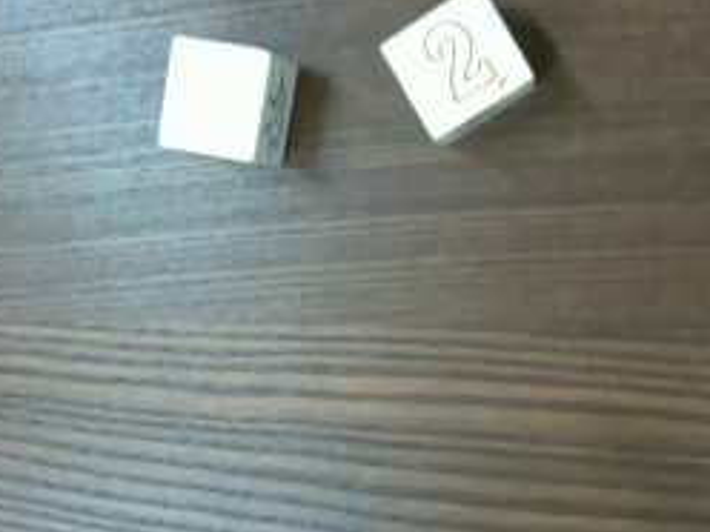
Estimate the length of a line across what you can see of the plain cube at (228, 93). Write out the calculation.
Real span ≈ 3.0 cm
Endpoints: (219, 156), (236, 45)
Span in pixels = √((236 - 219)² + (156 - 45)²) = 112 px
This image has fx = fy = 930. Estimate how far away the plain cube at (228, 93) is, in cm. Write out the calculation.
Distance from the camera = focal length · real span / span in pixels = 930 · 3.0 / 112 = 24.9 cm
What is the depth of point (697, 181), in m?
0.260
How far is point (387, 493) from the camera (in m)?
0.294
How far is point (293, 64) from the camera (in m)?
0.278
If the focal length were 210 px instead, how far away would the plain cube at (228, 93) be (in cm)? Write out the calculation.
Distance from the camera = focal length · real span / span in pixels = 210 · 3.0 / 112 = 5.6 cm
